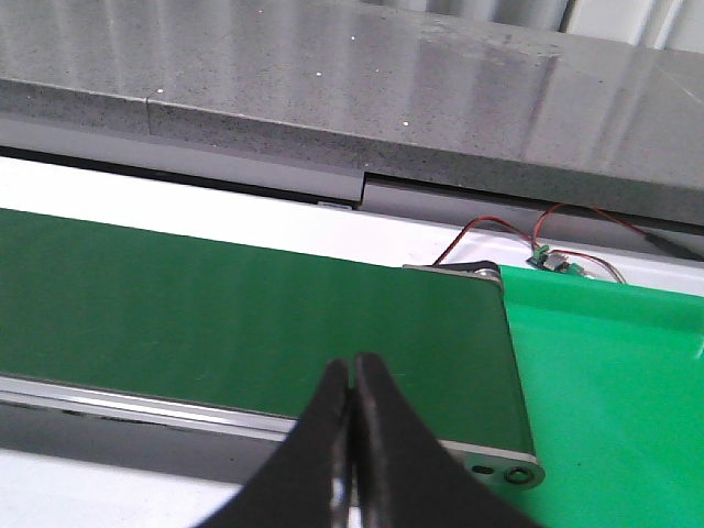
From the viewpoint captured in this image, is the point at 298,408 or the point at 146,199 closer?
the point at 298,408

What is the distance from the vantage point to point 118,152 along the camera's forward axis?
0.58 metres

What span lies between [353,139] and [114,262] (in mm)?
260

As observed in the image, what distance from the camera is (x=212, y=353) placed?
0.32 metres

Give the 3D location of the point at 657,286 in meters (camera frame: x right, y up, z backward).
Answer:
(0.309, -0.035, -0.548)

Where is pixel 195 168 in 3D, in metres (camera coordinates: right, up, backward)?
(-0.167, 0.090, -0.591)

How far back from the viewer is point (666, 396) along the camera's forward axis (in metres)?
0.42

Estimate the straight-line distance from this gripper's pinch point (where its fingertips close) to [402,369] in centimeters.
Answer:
22.2

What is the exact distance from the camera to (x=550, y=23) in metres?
1.07

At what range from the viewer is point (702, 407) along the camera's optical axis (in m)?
0.42

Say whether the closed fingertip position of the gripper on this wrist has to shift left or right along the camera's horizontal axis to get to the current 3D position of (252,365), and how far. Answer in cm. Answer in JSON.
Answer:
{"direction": "left", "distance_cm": 6.0}

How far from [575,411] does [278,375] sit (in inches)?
9.03

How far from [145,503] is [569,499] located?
0.26 meters

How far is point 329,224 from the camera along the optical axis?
1.877 ft

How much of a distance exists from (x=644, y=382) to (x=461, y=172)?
0.25 metres

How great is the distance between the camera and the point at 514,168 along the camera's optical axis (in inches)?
21.25

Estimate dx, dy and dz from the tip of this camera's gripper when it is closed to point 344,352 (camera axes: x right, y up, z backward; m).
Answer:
(-0.005, -0.031, -0.222)

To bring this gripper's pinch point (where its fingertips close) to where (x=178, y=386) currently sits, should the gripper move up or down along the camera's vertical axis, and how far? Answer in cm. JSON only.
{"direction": "down", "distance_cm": 4.3}

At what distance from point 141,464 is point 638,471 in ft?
1.06

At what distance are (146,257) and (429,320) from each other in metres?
0.20

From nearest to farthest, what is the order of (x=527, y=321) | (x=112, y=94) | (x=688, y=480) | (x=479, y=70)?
1. (x=688, y=480)
2. (x=527, y=321)
3. (x=112, y=94)
4. (x=479, y=70)

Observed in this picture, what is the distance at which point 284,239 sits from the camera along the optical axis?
1.780 ft

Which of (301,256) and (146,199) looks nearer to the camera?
(301,256)

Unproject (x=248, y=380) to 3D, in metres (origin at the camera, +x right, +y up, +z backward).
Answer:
(-0.058, -0.074, -0.312)

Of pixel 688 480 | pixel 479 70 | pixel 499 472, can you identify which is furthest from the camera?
pixel 479 70

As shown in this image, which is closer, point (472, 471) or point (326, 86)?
point (472, 471)

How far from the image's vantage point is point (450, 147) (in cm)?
54.3
